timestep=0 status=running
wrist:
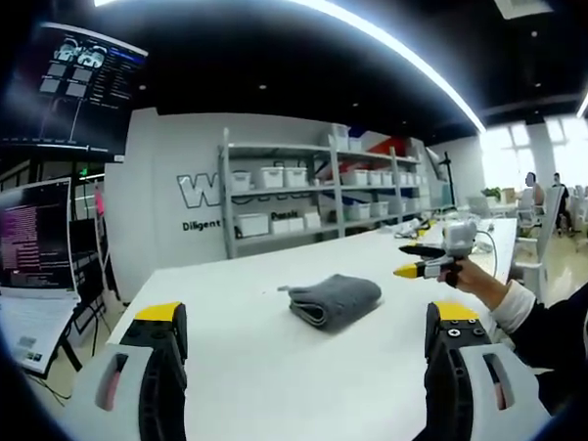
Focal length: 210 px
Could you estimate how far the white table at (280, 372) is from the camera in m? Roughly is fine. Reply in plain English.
In camera coordinates, the white table at (280, 372) has a depth of 0.3 meters.
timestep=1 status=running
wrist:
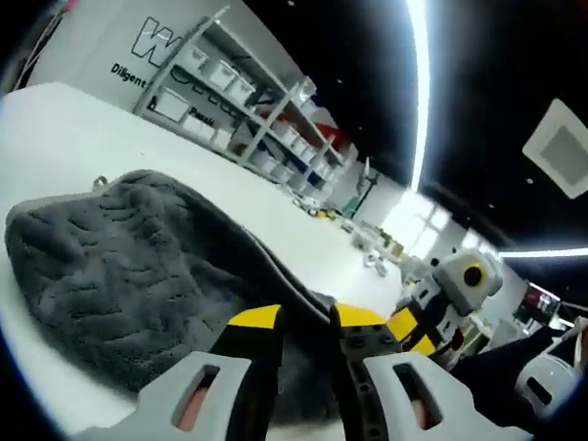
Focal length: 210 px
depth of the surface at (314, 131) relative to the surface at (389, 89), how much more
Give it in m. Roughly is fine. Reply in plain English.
The distance from the camera to the surface at (314, 131) exceeds that to the surface at (389, 89) by 1.0 meters.
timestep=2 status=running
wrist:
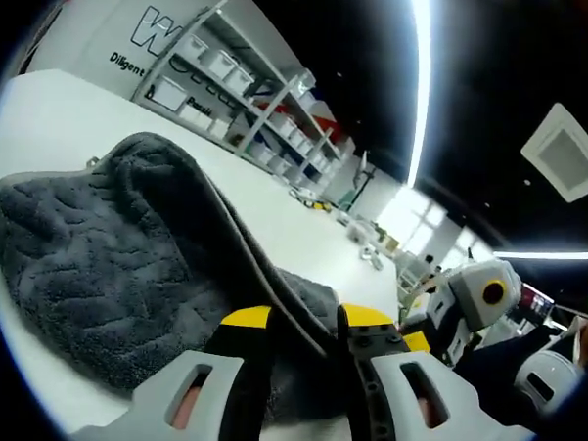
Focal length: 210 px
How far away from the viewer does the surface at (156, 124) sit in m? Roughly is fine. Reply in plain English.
Along the camera's viewing axis, the surface at (156, 124) is 0.6 meters out.
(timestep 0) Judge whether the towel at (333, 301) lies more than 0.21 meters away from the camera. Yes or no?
yes
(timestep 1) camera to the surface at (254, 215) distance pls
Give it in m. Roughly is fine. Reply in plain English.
The surface at (254, 215) is at a depth of 0.5 meters.
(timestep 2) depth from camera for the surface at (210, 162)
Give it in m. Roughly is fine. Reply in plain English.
From where the picture was taken, the surface at (210, 162) is about 0.6 meters away.
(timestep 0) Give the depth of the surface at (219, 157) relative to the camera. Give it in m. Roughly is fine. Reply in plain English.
The surface at (219, 157) is at a depth of 2.7 meters.
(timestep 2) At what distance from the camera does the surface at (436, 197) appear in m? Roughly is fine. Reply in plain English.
The camera is separated from the surface at (436, 197) by 4.8 meters.
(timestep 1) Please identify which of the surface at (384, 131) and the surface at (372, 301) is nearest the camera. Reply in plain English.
From the camera's viewpoint, the closer of the surface at (384, 131) and the surface at (372, 301) is the surface at (372, 301).
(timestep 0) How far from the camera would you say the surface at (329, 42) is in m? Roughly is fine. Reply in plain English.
Seen from the camera, the surface at (329, 42) lies at a depth of 1.7 meters.
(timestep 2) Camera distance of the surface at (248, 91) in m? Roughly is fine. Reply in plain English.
The surface at (248, 91) is at a depth of 2.7 meters.
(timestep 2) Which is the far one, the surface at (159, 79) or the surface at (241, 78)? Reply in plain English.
When the surface at (159, 79) and the surface at (241, 78) are compared by camera distance, the farther is the surface at (241, 78).
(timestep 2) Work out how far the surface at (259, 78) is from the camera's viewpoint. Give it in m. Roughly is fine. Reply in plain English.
From where the picture was taken, the surface at (259, 78) is about 2.6 meters away.
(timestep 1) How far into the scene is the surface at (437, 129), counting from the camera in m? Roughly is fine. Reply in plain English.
Seen from the camera, the surface at (437, 129) lies at a depth of 2.7 meters.
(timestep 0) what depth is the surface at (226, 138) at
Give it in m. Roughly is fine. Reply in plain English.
The distance between the lens and the surface at (226, 138) is 2.1 meters.
